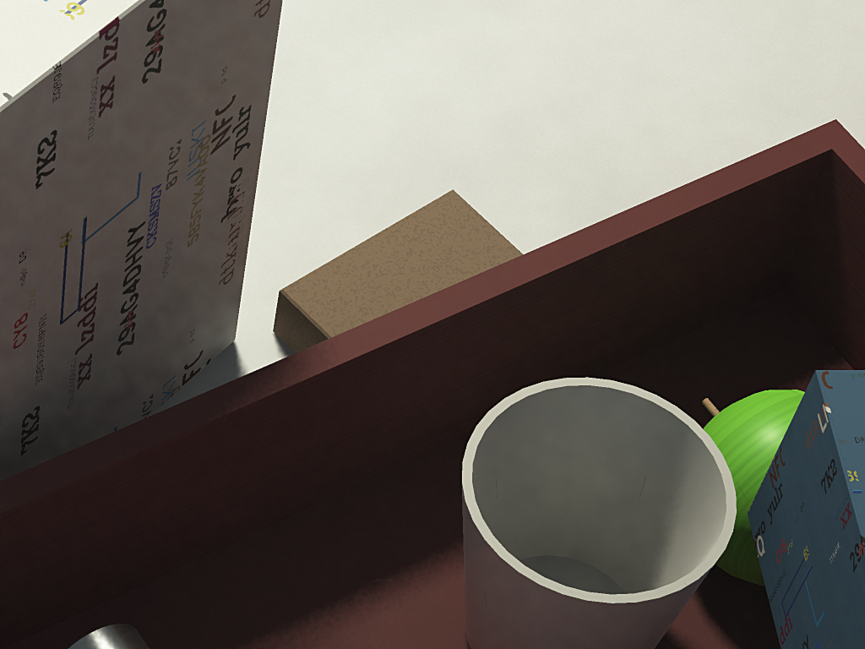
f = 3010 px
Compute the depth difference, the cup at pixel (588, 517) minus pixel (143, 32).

It's 126 millimeters farther away.

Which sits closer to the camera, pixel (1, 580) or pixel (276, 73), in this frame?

The closer one is pixel (1, 580).

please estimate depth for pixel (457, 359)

Pixel (457, 359) sits about 940 millimeters away.

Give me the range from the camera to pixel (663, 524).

Estimated at 920 millimeters.

